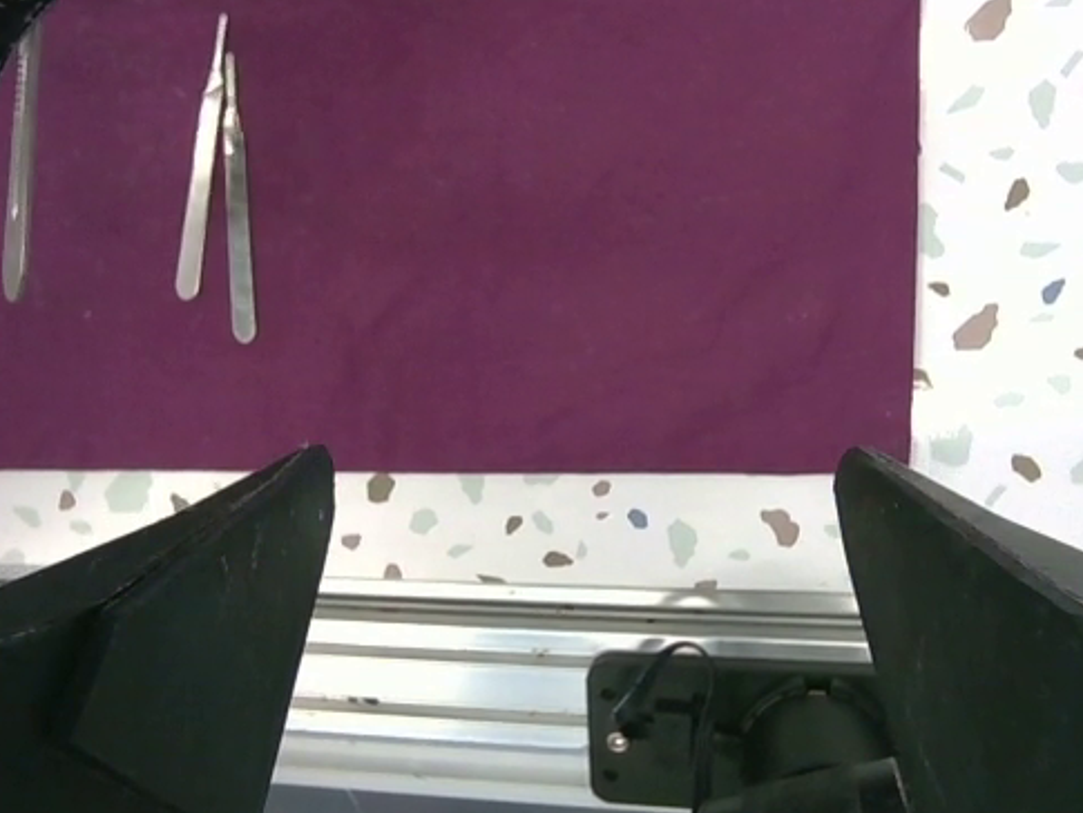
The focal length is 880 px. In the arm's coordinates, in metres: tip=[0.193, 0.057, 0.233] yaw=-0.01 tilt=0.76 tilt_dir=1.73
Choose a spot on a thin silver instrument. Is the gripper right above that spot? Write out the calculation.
Thin silver instrument: at (25, 110)
Going straight down, the gripper lands at: (676, 333)
Error right in the image ≈ -0.293 m
Error up in the image ≈ 0.098 m
Image right, in the arm's axes = (cos(yaw), sin(yaw)) = (cos(-0.01), sin(-0.01)) = (1.000, -0.010)
Image up, in the arm's axes = (-sin(yaw), cos(yaw)) = (0.010, 1.000)
Move = error right × image right + error up × image up = -0.293 × (1.000, -0.010) + 0.098 × (0.010, 1.000) = (-0.292, 0.101) m
Goal = tip + move = (0.193, 0.057) + (-0.292, 0.101) = (-0.099, 0.158) m
Length of the move = √((-0.292)² + 0.101²) = 0.309 m
Lined up (within 0.02 m)? 0.309 ≥ 0.02, so no
